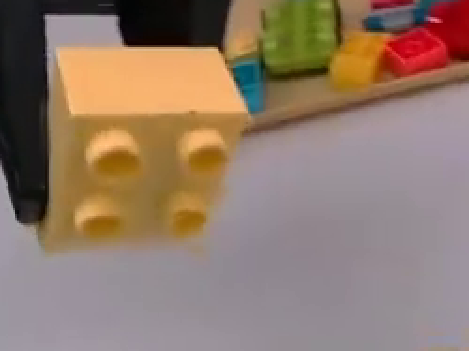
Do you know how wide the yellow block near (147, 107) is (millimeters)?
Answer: 32 mm
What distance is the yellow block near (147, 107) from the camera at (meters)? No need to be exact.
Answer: 0.12 m
